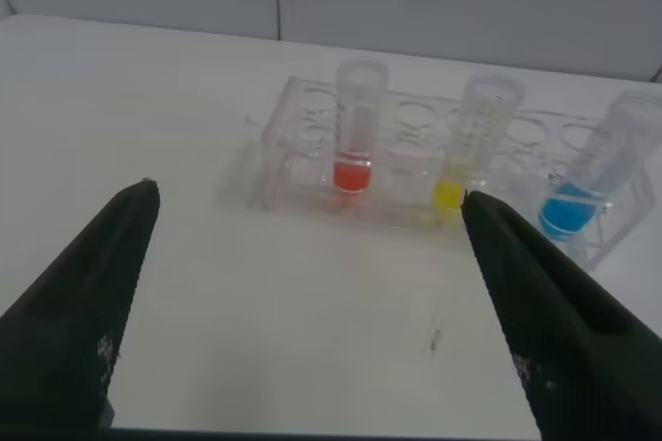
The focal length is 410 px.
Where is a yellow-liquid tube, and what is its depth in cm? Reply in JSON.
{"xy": [469, 150], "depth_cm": 25.6}
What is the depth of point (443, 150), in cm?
30.1
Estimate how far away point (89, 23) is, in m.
0.545
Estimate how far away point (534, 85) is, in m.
0.421
